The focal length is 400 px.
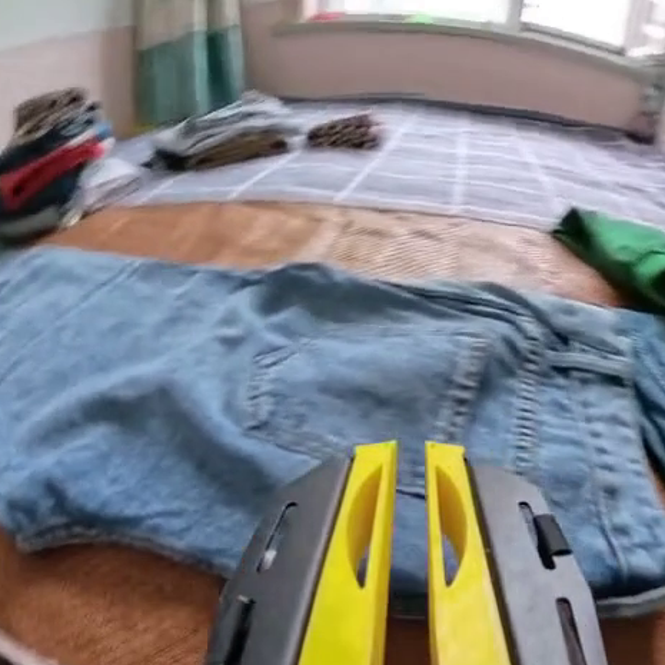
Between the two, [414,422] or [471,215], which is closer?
[414,422]

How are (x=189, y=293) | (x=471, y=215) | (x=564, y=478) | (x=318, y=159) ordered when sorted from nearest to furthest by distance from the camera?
1. (x=564, y=478)
2. (x=189, y=293)
3. (x=471, y=215)
4. (x=318, y=159)

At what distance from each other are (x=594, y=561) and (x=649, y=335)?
1.107ft

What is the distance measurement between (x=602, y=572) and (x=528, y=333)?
25.1cm

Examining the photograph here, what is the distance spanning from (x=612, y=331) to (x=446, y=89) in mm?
2347

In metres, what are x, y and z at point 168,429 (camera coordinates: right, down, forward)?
(-0.143, 0.074, 0.331)

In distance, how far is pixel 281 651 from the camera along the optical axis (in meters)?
0.055

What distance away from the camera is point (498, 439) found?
295mm

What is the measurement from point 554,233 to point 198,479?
747 mm

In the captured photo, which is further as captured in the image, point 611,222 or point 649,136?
point 649,136

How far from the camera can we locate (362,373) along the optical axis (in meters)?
0.346

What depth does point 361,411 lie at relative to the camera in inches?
12.69

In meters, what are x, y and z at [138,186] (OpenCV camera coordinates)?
(-0.543, -0.422, 1.072)

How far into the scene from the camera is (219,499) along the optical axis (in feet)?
0.917

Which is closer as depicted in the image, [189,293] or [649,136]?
[189,293]

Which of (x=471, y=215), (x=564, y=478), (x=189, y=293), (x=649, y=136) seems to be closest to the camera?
(x=564, y=478)

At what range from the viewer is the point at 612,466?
0.852ft

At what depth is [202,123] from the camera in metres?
1.165

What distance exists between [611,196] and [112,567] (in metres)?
1.405

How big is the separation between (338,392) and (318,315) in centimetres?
14.0

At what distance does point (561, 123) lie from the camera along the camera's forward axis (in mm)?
2078

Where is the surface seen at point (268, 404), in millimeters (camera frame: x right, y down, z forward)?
(-54, 57, 334)

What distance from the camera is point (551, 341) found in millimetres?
383
